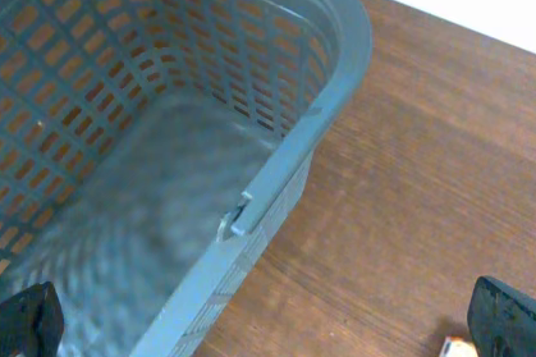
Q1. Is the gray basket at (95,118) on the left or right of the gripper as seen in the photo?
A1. left

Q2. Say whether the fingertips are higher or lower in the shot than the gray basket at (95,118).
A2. lower

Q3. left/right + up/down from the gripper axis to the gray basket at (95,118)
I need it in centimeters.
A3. left by 19.9, down by 9.8

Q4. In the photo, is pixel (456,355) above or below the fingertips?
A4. below

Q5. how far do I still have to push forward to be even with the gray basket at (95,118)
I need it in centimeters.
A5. 37.4

